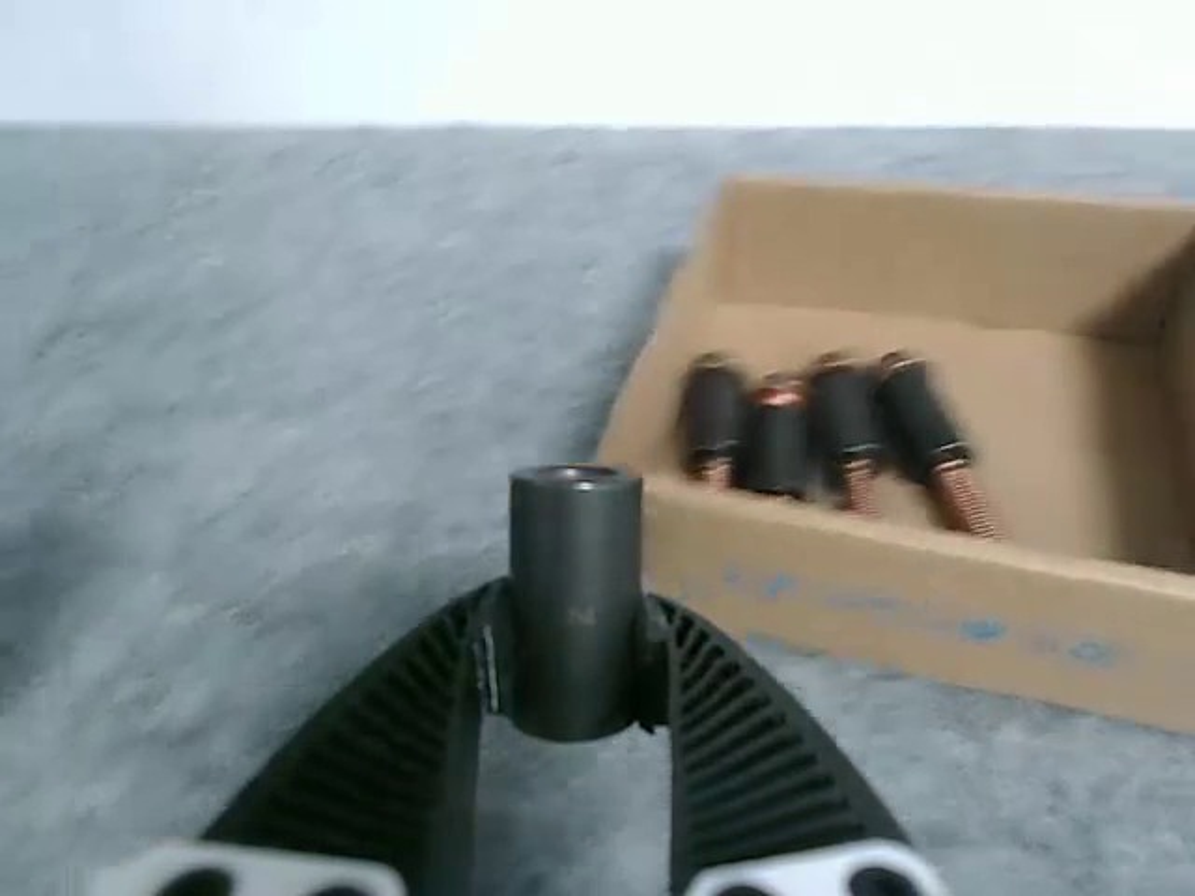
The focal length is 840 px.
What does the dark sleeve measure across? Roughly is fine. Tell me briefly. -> A gripper closing on the dark sleeve needs an opening of about 2cm.
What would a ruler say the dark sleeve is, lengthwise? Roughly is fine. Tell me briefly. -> Lengthwise, the dark sleeve comes in at around 4cm.
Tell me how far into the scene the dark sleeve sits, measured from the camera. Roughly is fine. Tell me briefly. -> The dark sleeve sits 12cm from the camera.
